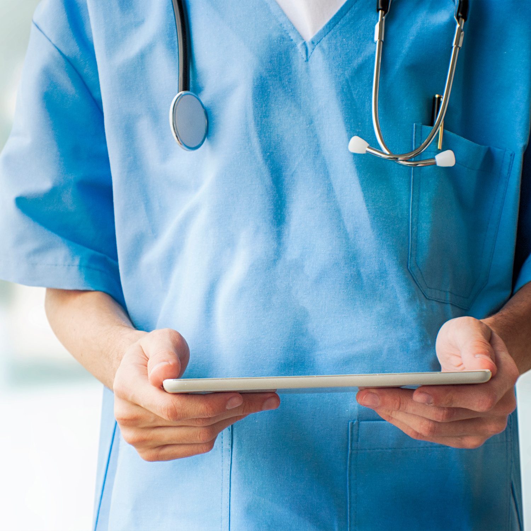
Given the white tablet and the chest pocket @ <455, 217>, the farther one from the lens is the chest pocket.
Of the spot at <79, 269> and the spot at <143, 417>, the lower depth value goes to the spot at <143, 417>.
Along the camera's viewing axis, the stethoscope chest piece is 664 mm out.
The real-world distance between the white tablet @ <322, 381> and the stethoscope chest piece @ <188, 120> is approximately 256 mm.
